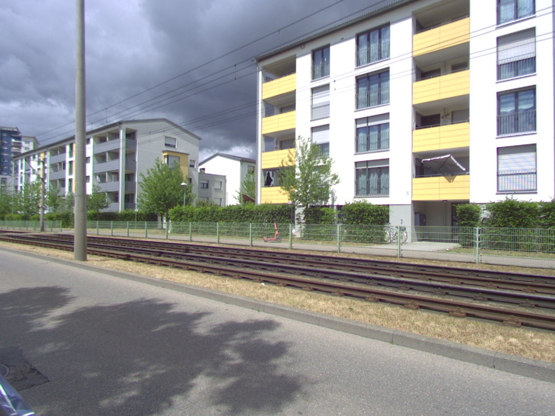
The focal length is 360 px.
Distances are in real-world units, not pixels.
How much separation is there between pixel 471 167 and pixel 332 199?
8440 millimetres

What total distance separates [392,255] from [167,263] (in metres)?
8.69

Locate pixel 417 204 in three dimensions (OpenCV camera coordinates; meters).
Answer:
(8.23, -0.22, 21.13)

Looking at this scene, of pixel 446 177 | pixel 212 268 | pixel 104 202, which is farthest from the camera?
pixel 104 202

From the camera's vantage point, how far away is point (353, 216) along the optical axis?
19705mm

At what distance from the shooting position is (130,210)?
157 feet

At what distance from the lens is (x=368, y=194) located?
22646 millimetres

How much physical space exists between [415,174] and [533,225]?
743 cm

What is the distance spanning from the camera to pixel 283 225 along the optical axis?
75.2ft

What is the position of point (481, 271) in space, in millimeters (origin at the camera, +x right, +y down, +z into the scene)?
(5945, 1807, 10433)

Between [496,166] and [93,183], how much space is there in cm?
5110

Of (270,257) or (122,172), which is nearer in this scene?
(270,257)

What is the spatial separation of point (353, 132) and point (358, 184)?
3.28 m

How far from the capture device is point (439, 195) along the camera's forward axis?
19677 mm

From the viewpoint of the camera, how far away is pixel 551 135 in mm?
16358

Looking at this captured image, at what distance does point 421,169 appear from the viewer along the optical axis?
2236 cm

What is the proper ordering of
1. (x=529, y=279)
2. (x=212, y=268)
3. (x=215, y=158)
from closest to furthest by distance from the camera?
(x=529, y=279) < (x=212, y=268) < (x=215, y=158)

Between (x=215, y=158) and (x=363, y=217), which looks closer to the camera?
(x=363, y=217)

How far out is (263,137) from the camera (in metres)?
28.9

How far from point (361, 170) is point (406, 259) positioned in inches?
443

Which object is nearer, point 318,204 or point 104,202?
point 318,204

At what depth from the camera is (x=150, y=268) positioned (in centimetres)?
1190

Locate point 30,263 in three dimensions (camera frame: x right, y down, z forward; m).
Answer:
(-7.93, 1.74, 11.77)
